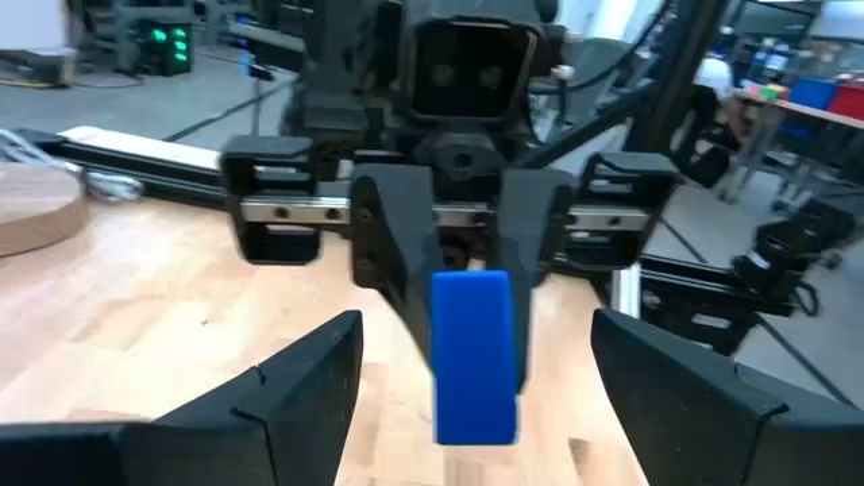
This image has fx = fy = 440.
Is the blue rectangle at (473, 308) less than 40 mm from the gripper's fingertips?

yes

